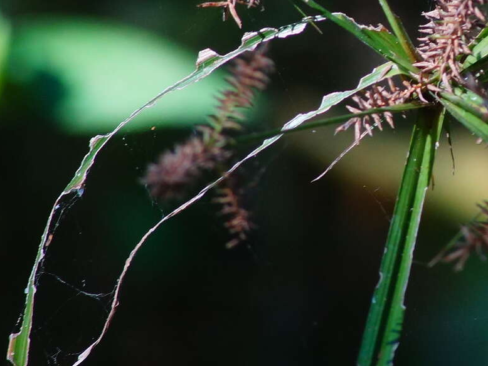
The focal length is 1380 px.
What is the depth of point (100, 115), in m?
0.243
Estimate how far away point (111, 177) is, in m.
0.361
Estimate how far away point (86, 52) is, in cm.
26.1
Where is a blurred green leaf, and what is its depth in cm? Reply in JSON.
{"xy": [108, 73], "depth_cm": 25.5}
